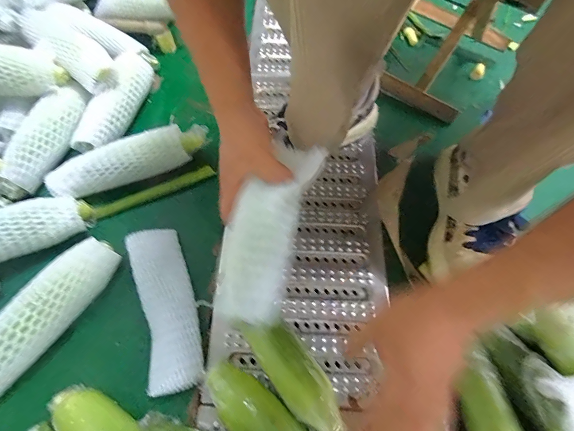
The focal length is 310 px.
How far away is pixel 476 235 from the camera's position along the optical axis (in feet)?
1.374

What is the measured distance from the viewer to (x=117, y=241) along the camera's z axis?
1.626 ft

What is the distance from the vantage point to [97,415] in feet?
1.108

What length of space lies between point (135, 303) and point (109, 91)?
357mm

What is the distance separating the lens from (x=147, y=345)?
42.9 centimetres

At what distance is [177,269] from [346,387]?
0.904 feet

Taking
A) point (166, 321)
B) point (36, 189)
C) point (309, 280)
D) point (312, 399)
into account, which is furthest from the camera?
point (36, 189)

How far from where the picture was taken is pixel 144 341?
431 millimetres

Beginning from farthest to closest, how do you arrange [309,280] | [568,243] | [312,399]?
[309,280] → [312,399] → [568,243]

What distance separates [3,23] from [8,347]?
54.8 centimetres

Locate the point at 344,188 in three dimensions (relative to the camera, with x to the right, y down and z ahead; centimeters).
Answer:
(9.8, -4.6, 53.1)

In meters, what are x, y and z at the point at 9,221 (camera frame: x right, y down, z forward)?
(-0.368, 0.008, 0.416)

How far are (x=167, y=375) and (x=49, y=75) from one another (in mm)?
497

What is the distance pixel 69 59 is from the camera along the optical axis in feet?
1.695

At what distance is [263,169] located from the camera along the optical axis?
13.35 inches

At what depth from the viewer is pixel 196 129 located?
0.519m

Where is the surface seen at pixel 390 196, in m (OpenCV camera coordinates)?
(0.164, -0.030, 0.496)

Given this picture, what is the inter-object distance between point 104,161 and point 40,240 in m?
0.139

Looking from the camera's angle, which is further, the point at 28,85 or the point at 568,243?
the point at 28,85

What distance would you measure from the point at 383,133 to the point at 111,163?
49.9 centimetres

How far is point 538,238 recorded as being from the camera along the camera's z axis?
0.259 m

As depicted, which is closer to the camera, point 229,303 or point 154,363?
point 229,303

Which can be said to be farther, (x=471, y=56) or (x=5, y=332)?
(x=471, y=56)
